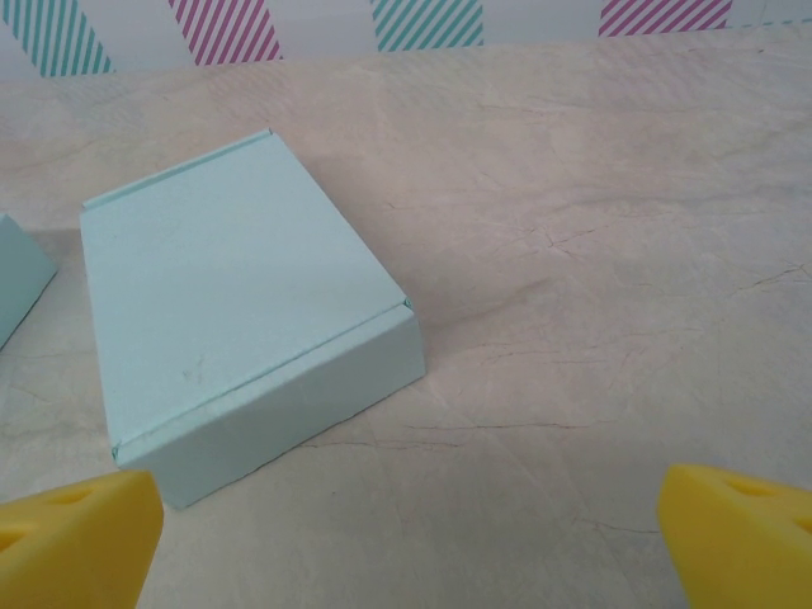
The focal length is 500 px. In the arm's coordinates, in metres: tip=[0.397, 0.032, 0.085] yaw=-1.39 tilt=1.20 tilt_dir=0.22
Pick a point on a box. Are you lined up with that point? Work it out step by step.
Box: pixel (251, 324)
Spot straight below the gripper: (438, 591)
Error right in the image ≈ -0.057 m
Error up in the image ≈ 0.074 m
Image right, in the arm's axes = (cos(yaw), sin(yaw)) = (cos(-1.39), sin(-1.39)) = (0.180, -0.984)
Image up, in the arm's axes = (-sin(yaw), cos(yaw)) = (0.984, 0.180)
Move = error right · image right + error up · image up = -0.057 · (0.180, -0.984) + 0.074 · (0.984, 0.180) = (0.063, 0.069) m
New position = tip + move = (0.397, 0.032) + (0.063, 0.069) = (0.460, 0.101) m
Distance to move = √(0.063² + 0.069²) = 0.093 m
Lined up (within 0.02 m)? 0.093 ≥ 0.02, so no
